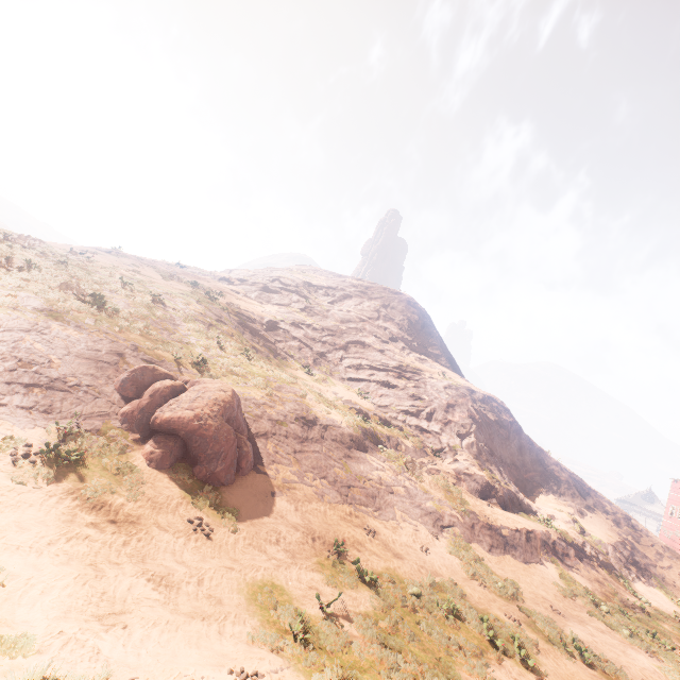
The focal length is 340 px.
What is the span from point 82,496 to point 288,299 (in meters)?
31.3

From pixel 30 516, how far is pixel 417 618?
9.96 metres

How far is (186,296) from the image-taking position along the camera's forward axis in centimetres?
2350

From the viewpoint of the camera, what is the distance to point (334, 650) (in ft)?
22.5

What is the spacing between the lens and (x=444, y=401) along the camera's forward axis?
96.3ft

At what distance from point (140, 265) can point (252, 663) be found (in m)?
29.1

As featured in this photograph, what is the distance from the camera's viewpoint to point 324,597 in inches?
348

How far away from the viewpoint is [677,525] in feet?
156

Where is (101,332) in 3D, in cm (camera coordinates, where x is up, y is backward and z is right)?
(34, -1441, -1011)

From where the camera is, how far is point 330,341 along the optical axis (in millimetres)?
33000

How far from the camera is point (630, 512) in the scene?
77.7m

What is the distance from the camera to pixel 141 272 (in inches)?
1041

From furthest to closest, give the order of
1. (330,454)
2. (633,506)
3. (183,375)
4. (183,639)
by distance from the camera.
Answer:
1. (633,506)
2. (330,454)
3. (183,375)
4. (183,639)

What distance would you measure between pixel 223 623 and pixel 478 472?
20.4 metres

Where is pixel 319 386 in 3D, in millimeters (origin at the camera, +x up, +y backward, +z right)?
(-3392, -24953, -1521)

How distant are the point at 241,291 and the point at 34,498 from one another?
2958 centimetres

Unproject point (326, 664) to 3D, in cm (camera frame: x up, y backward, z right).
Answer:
(-614, -643, -25)

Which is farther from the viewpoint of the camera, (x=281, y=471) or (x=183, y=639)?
(x=281, y=471)

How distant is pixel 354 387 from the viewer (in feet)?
91.7

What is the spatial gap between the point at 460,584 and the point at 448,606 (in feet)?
8.66

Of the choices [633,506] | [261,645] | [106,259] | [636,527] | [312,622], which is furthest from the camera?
[633,506]

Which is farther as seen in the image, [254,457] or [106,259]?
[106,259]
